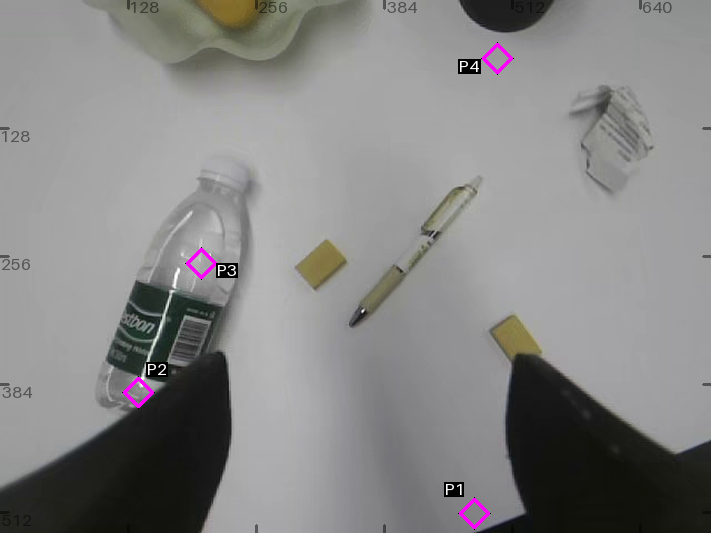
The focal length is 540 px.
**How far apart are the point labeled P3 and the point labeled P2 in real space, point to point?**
0.086 metres

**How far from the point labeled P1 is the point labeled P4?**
0.336 metres

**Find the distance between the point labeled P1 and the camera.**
0.385 metres

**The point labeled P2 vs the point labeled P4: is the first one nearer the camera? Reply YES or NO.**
YES

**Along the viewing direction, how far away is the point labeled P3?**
0.354 metres

